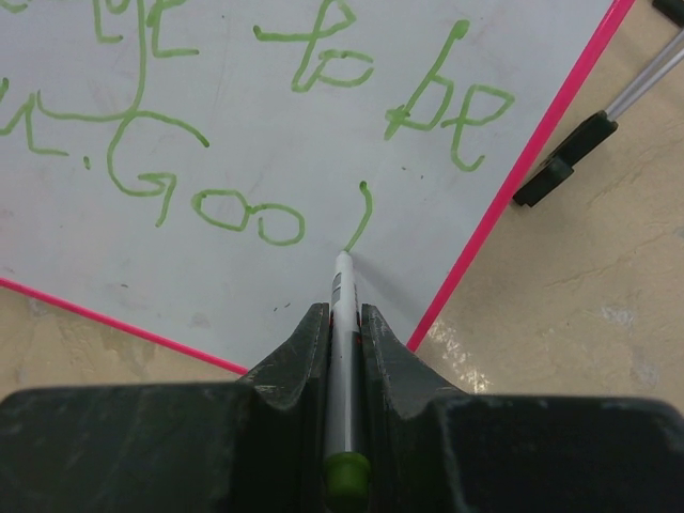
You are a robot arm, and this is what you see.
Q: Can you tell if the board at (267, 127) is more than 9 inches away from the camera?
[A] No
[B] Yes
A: A
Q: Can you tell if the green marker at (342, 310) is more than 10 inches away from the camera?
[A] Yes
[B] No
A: B
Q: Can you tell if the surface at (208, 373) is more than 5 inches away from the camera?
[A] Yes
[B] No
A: A
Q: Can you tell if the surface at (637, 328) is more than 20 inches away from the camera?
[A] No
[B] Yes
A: A
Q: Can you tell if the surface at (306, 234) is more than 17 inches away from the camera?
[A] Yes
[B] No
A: B
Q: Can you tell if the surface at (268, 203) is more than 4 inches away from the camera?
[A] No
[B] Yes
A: B
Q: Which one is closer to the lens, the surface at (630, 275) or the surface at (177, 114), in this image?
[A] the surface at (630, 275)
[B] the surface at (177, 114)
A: B
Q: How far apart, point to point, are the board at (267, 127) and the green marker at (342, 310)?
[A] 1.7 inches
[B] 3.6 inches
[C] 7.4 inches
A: B
